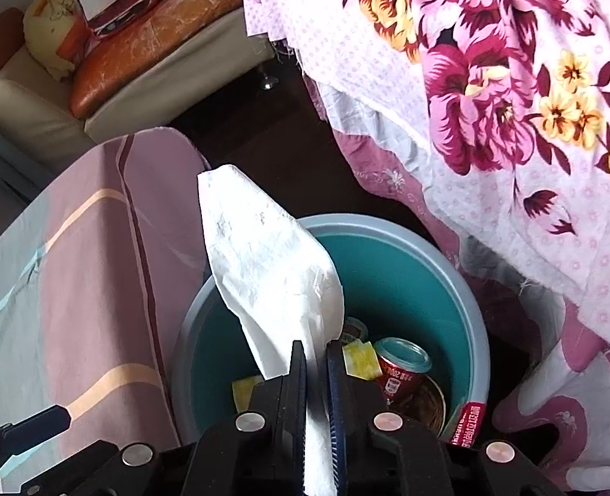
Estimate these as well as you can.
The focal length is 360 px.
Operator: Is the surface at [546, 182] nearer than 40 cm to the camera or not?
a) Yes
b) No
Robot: a
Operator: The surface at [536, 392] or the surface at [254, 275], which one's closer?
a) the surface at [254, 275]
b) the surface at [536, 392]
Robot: a
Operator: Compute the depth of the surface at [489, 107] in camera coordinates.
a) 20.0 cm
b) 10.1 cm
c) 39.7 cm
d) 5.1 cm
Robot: a
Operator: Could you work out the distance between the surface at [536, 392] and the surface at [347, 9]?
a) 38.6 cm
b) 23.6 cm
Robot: a
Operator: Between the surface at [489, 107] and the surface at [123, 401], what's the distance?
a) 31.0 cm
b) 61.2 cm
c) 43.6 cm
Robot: a
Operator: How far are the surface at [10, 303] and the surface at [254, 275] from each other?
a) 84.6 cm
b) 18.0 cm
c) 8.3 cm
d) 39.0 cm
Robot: d
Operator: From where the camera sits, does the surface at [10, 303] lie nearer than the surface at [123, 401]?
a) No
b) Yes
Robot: a
